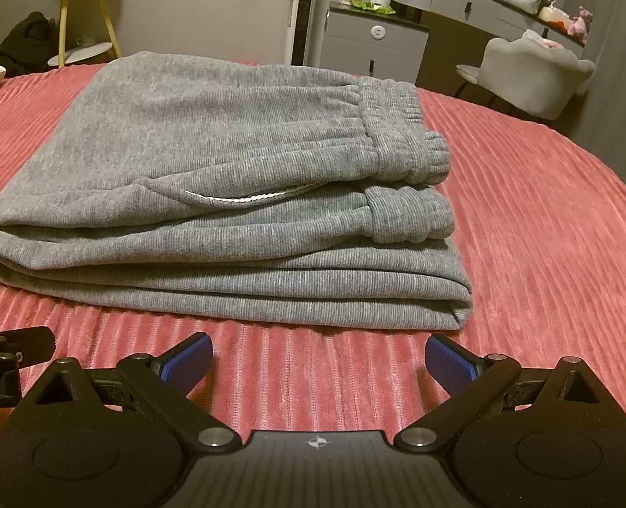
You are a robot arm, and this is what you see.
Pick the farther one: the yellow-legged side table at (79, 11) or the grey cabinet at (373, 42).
yellow-legged side table
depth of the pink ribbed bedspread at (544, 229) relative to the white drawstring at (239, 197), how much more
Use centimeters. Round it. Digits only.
12
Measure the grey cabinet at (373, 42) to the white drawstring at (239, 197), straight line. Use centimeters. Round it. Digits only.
136
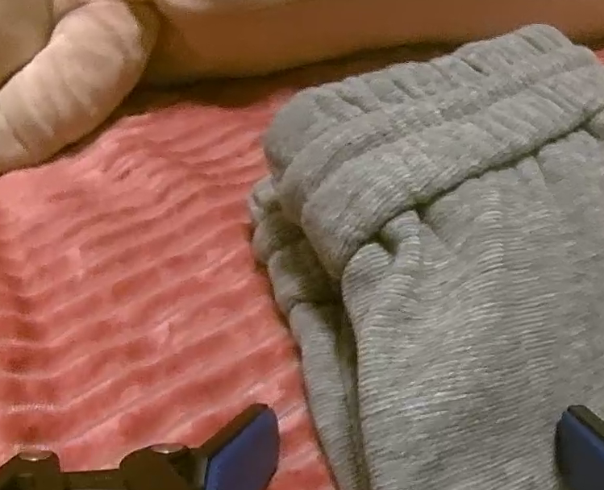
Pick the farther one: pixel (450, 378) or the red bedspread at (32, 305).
red bedspread at (32, 305)
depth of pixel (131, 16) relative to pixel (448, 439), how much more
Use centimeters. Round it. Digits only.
12
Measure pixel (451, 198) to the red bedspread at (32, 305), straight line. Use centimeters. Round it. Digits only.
13
